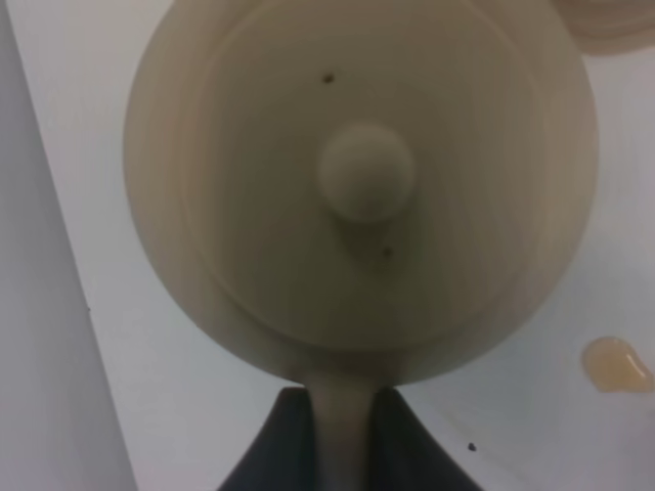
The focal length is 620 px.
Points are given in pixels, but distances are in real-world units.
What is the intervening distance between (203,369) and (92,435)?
0.095 metres

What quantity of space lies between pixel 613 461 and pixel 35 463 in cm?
30.4

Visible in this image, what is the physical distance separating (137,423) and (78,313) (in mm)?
70

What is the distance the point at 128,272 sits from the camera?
31.9 cm

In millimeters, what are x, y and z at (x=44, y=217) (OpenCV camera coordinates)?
(-148, -14, 331)

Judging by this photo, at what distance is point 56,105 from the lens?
308 millimetres

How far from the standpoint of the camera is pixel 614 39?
6.92 inches

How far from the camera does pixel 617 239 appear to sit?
19.3 centimetres

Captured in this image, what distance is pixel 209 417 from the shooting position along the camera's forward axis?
0.319m

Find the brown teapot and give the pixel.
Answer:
(358, 173)

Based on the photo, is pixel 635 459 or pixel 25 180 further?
pixel 25 180

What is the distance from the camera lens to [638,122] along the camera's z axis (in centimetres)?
18.0

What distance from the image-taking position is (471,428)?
24.4 centimetres

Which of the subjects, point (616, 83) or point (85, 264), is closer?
point (616, 83)

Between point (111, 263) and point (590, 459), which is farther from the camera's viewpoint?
point (111, 263)

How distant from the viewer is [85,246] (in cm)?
33.1

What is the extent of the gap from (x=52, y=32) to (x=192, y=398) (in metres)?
0.189

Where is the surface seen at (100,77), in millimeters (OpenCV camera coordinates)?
(-102, -76, 285)
